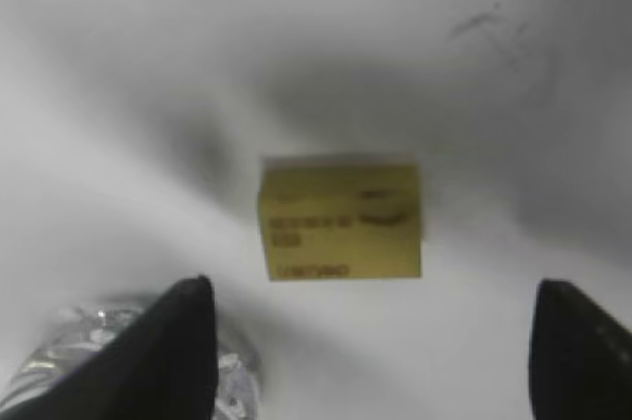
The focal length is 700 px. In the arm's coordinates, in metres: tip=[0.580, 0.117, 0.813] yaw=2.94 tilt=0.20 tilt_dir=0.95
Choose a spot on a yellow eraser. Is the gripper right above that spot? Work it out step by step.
Yellow eraser: at (342, 219)
Going straight down, the gripper lands at: (380, 247)
Offset right in the picture ≈ -0.007 m
Offset up in the picture ≈ 0.007 m
Picture right, in the arm's axes = (cos(yaw), sin(yaw)) = (cos(2.94), sin(2.94)) = (-0.980, 0.200)
Picture up, in the arm's axes = (-sin(yaw), cos(yaw)) = (-0.200, -0.980)
Move = offset right * picture right + offset up * picture up = -0.007 * (-0.980, 0.200) + 0.007 * (-0.200, -0.980) = (0.005, -0.008) m
New position = tip + move = (0.580, 0.117) + (0.005, -0.008) = (0.585, 0.109) m
Distance to move = sqrt(0.005^2 + (-0.008)^2) = 0.009 m
Lined up (within 0.02 m)? 0.009 < 0.02, so yes
